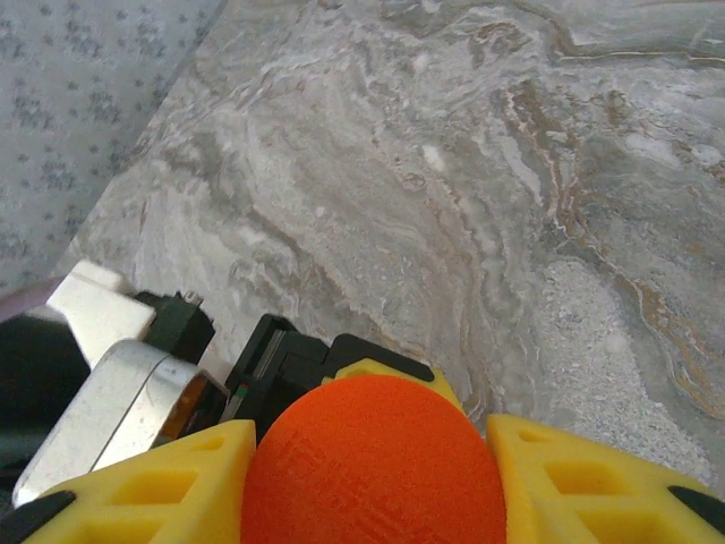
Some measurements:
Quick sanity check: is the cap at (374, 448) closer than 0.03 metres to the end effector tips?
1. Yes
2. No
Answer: 1.
